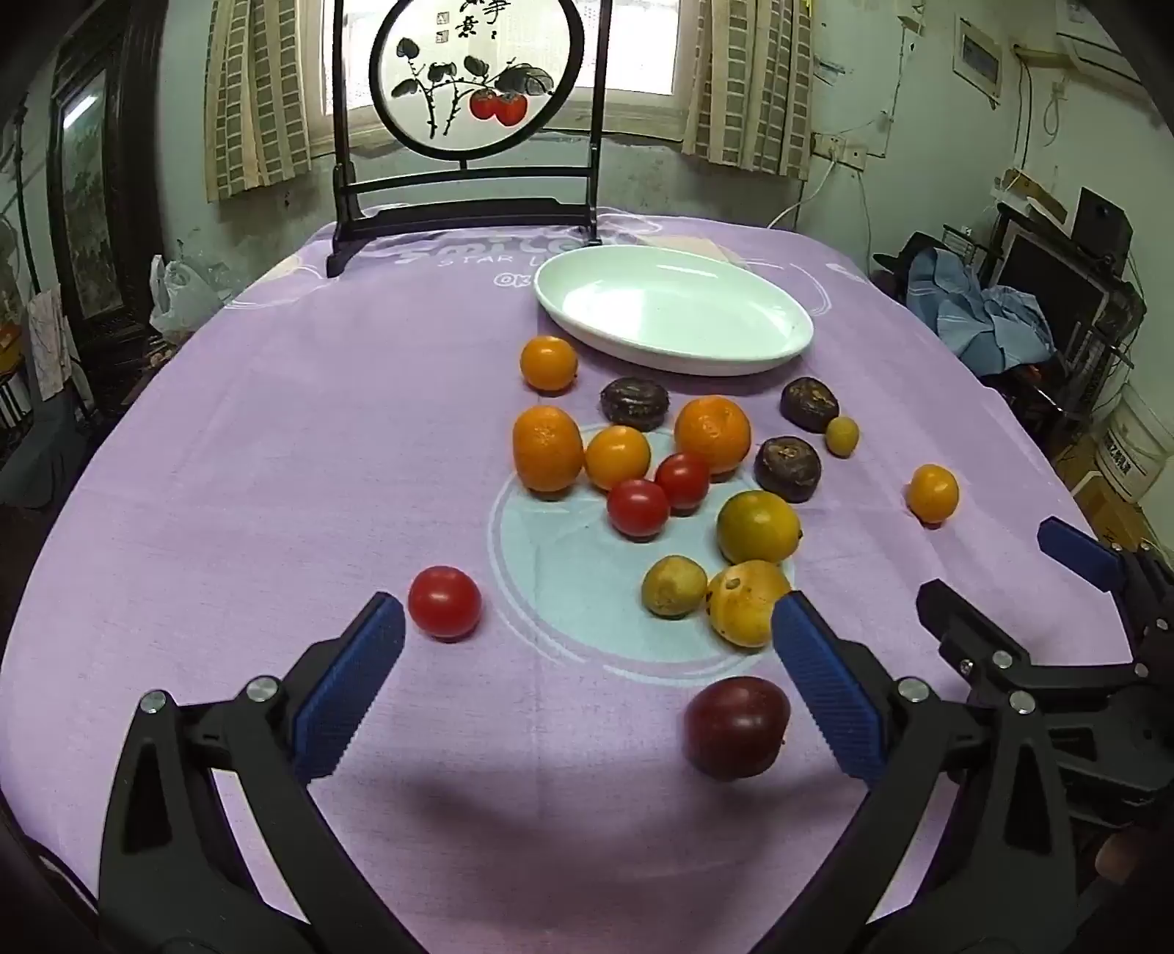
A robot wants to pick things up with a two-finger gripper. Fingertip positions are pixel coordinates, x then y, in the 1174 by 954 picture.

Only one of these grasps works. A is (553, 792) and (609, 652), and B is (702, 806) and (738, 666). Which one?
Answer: B

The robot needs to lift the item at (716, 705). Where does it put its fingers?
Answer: [[681, 674], [770, 795]]

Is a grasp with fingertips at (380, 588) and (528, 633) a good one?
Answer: Yes

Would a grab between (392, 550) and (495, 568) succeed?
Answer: No

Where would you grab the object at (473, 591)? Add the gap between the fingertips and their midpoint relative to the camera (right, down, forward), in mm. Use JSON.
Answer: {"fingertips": [[392, 633], [504, 590]], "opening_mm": 53, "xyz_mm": [-58, 62, 177]}

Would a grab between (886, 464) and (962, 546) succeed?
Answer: Yes

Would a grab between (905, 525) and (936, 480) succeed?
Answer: Yes

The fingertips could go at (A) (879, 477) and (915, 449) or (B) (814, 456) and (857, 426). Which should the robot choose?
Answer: B

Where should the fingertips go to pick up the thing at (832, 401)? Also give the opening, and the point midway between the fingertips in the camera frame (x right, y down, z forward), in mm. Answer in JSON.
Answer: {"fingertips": [[821, 462], [864, 432]], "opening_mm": 67, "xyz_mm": [179, -14, 277]}

